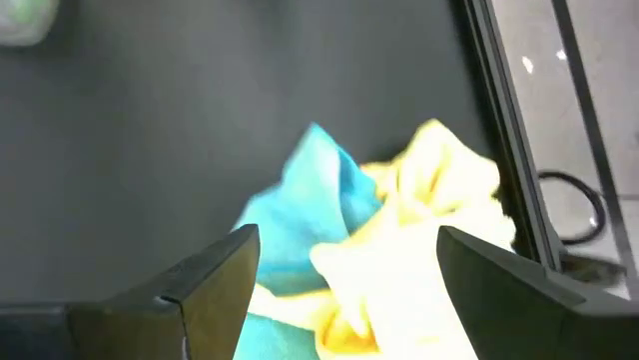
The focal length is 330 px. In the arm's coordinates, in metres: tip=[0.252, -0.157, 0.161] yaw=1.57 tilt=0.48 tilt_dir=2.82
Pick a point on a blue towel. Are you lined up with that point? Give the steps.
Blue towel: at (310, 211)
Going straight down, the gripper lands at: (307, 225)
Offset right in the image ≈ 0.001 m
Offset up in the image ≈ 0.010 m
Image right, in the arm's axes = (cos(yaw), sin(yaw)) = (cos(1.57), sin(1.57)) = (0.001, 1.000)
Image up, in the arm's axes = (-sin(yaw), cos(yaw)) = (-1.000, 0.001)
Move = offset right × image right + offset up × image up = 0.001 × (0.001, 1.000) + 0.010 × (-1.000, 0.001) = (-0.010, 0.001) m
Goal = tip + move = (0.252, -0.157) + (-0.010, 0.001) = (0.242, -0.156) m
Length of the move = √((-0.010)² + 0.001²) = 0.010 m
Lined up (within 0.02 m)? 0.010 < 0.02, so yes
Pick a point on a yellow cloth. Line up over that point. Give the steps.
Yellow cloth: at (382, 316)
Going straight down, the gripper lands at: (307, 225)
Offset right in the image ≈ 0.041 m
Offset up in the image ≈ -0.053 m
Image right, in the arm's axes = (cos(yaw), sin(yaw)) = (cos(1.57), sin(1.57)) = (0.001, 1.000)
Image up, in the arm's axes = (-sin(yaw), cos(yaw)) = (-1.000, 0.001)
Move = offset right × image right + offset up × image up = 0.041 × (0.001, 1.000) + (-0.053) × (-1.000, 0.001) = (0.053, 0.041) m
Goal = tip + move = (0.252, -0.157) + (0.053, 0.041) = (0.305, -0.116) m
Length of the move = √(0.053² + 0.041²) = 0.067 m
Lined up before moving (within 0.02 m)? 0.067 ≥ 0.02, so no
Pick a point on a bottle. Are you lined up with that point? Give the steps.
Bottle: at (23, 34)
Going straight down, the gripper lands at: (307, 225)
Offset right in the image ≈ -0.203 m
Offset up in the image ≈ 0.136 m
Image right, in the arm's axes = (cos(yaw), sin(yaw)) = (cos(1.57), sin(1.57)) = (0.001, 1.000)
Image up, in the arm's axes = (-sin(yaw), cos(yaw)) = (-1.000, 0.001)
Move = offset right × image right + offset up × image up = -0.203 × (0.001, 1.000) + 0.136 × (-1.000, 0.001) = (-0.136, -0.203) m
Goal = tip + move = (0.252, -0.157) + (-0.136, -0.203) = (0.116, -0.360) m
Length of the move = √((-0.136)² + (-0.203)²) = 0.244 m
Lined up (within 0.02 m)? 0.244 ≥ 0.02, so no
